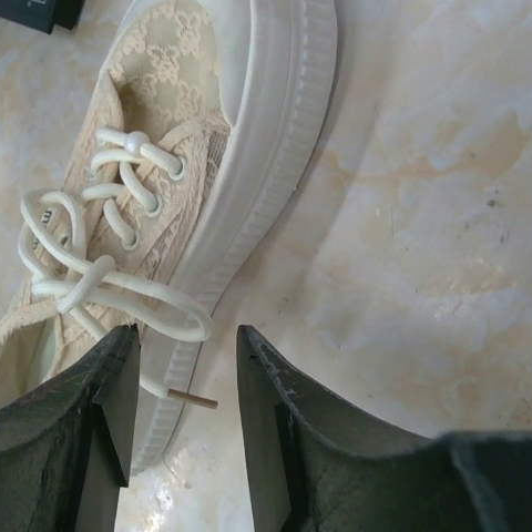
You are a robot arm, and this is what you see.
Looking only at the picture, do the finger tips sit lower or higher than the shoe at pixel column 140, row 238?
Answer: Lower.
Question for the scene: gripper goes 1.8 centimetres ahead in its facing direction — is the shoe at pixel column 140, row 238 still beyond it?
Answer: Yep.
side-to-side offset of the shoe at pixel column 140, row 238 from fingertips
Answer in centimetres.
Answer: Left 1.7 centimetres.
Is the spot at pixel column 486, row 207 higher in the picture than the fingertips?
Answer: Yep.
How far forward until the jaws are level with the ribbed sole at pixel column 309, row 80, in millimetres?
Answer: ~78 millimetres.
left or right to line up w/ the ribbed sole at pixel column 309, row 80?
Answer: Right.
